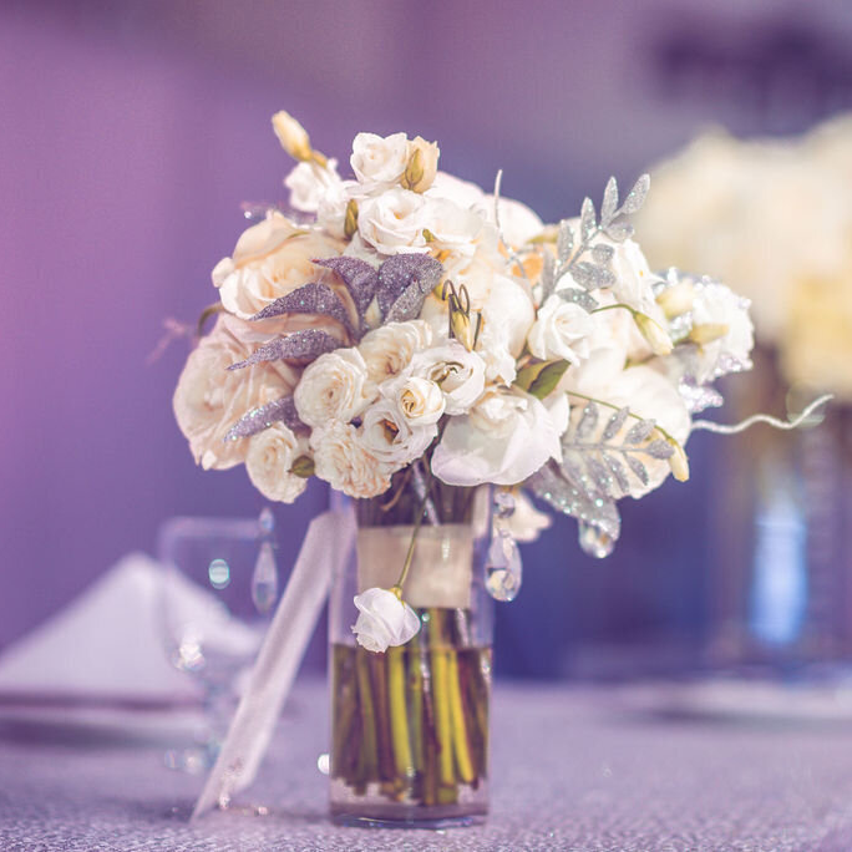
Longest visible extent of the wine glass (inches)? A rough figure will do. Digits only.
7
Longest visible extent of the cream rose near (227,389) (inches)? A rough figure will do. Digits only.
3
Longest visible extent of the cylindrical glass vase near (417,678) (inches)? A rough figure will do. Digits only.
8
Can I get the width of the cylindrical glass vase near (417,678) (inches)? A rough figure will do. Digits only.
4
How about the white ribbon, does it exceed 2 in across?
no
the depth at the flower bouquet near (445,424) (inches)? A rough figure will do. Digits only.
44
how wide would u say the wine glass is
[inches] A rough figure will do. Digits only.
3
